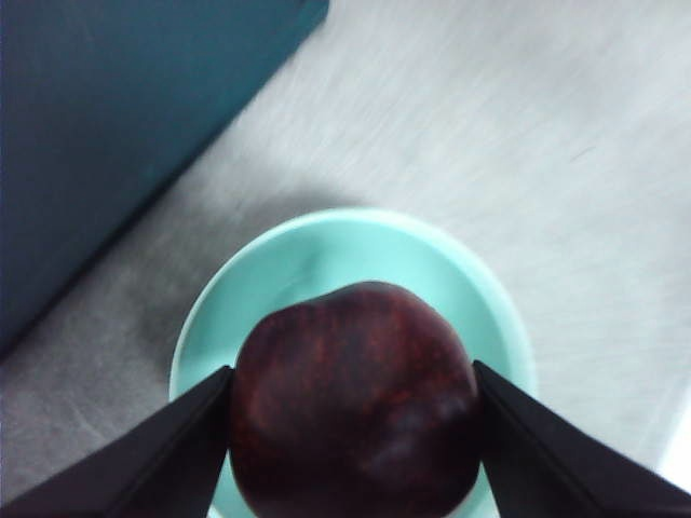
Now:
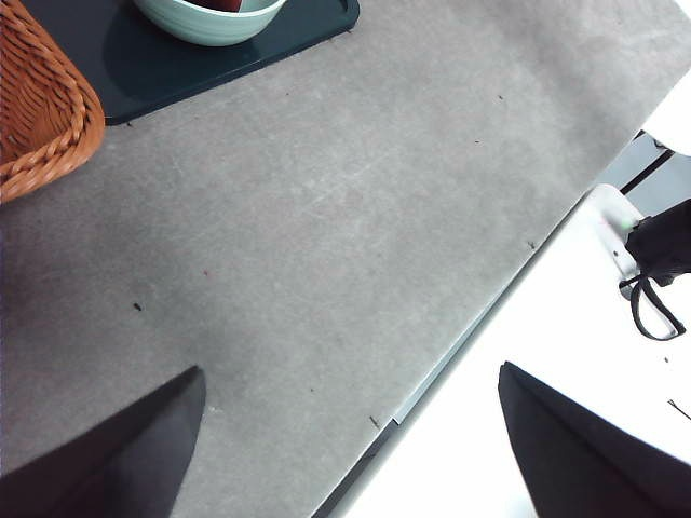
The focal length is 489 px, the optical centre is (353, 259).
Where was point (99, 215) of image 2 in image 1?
out of view
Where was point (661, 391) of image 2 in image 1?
out of view
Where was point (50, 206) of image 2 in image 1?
out of view
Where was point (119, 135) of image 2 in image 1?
out of view
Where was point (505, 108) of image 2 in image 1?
[627, 63]
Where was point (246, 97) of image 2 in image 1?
[174, 239]
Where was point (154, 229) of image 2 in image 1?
out of view
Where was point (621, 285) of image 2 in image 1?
out of view
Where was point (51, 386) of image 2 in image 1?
out of view
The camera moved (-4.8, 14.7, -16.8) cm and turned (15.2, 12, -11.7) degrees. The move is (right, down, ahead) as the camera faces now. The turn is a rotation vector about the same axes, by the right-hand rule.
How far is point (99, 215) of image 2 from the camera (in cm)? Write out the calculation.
In image 1: out of view, so can't triangulate
Estimated depth ~ 29.2 cm
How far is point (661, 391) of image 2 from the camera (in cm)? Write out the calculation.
In image 1: out of view, so can't triangulate
Estimated depth ~ 42.8 cm
